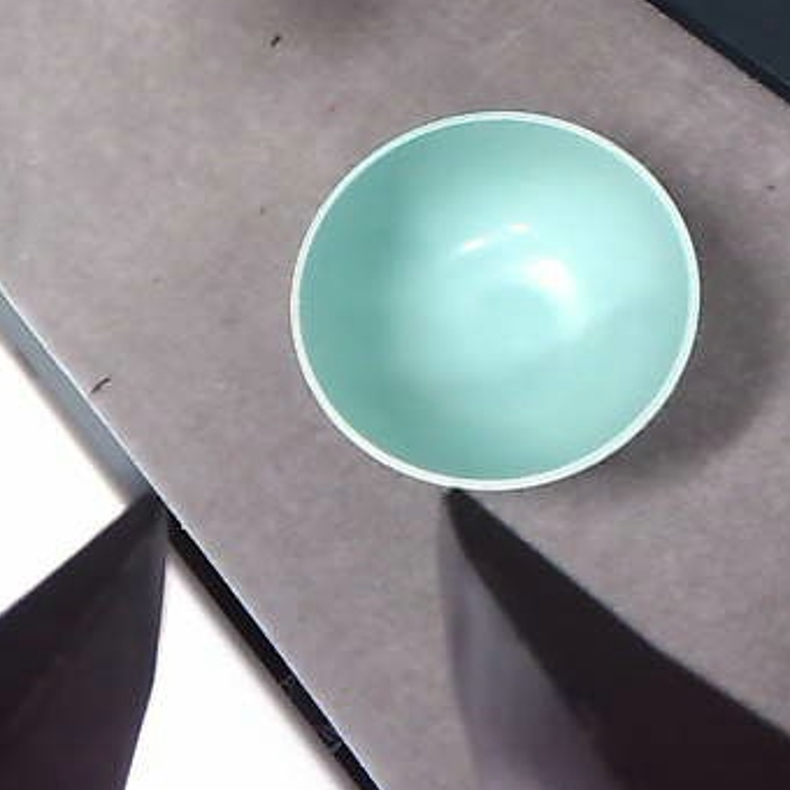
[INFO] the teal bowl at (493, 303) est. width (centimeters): 11.8
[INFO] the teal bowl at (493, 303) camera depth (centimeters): 36.7
